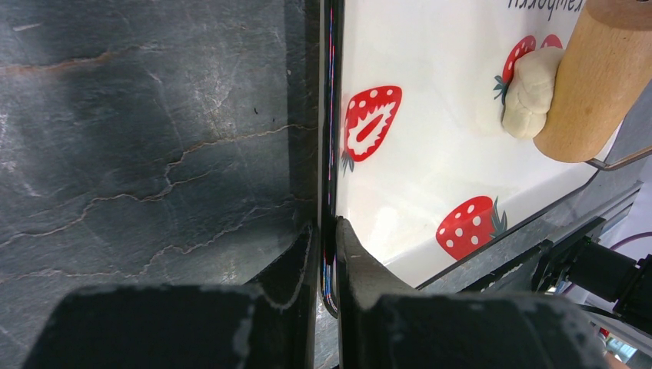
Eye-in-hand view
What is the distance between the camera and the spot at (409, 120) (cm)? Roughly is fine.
16 centimeters
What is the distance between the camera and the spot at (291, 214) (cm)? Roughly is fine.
14 centimeters
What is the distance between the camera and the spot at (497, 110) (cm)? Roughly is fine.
20 centimeters
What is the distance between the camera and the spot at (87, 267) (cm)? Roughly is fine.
10 centimeters
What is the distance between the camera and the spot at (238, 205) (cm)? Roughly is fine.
13 centimeters
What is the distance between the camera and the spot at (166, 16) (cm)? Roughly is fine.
9 centimeters
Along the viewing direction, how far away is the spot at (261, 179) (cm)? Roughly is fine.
13 centimeters
